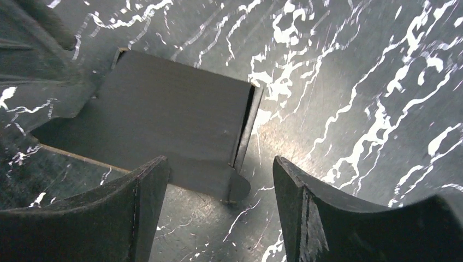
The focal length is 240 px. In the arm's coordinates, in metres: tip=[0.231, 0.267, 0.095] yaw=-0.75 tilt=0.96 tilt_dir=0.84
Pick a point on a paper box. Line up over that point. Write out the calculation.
Paper box: at (158, 114)
Going straight down, the gripper lands at: (224, 159)
Error right in the image ≈ -0.063 m
Error up in the image ≈ 0.043 m
Image right, in the arm's axes = (cos(yaw), sin(yaw)) = (cos(-0.75), sin(-0.75)) = (0.732, -0.682)
Image up, in the arm's axes = (-sin(yaw), cos(yaw)) = (0.682, 0.732)
Move = error right · image right + error up · image up = -0.063 · (0.732, -0.682) + 0.043 · (0.682, 0.732) = (-0.017, 0.074) m
Goal = tip + move = (0.231, 0.267) + (-0.017, 0.074) = (0.214, 0.341) m
Distance to move = √((-0.017)² + 0.074²) = 0.076 m
Lined up to begin with (within 0.02 m)? 0.076 ≥ 0.02, so no
